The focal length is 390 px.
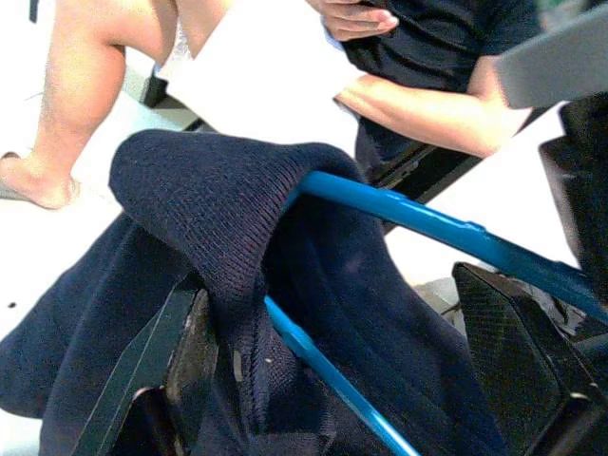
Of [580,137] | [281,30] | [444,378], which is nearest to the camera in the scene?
[580,137]

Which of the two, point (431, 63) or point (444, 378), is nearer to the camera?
point (444, 378)

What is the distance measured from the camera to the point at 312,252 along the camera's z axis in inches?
5.42

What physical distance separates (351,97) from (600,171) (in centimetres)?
47.4

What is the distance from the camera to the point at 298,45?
0.49m

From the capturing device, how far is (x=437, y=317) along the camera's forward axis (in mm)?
131

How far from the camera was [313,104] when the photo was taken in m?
0.54

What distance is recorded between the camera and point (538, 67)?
6.9 cm

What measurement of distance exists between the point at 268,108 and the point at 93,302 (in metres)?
0.44

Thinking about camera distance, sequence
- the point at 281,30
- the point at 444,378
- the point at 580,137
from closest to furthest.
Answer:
the point at 580,137 → the point at 444,378 → the point at 281,30

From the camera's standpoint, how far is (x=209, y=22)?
1.495 ft

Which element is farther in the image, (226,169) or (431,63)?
(431,63)

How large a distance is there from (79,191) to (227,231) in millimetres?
833

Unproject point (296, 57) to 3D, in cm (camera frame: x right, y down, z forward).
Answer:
(-1.3, -21.5, 50.1)

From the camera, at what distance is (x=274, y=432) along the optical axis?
106 millimetres

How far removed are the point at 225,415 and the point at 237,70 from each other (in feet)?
1.54

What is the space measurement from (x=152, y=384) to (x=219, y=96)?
495 mm

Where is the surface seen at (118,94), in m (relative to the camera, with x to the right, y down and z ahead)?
(-0.307, -0.205, 0.614)

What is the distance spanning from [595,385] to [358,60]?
0.52 metres

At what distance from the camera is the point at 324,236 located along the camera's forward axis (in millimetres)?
135

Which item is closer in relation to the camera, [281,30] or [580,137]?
[580,137]

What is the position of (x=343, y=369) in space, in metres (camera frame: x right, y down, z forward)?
(0.012, 0.050, 0.128)

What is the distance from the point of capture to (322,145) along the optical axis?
0.10 m
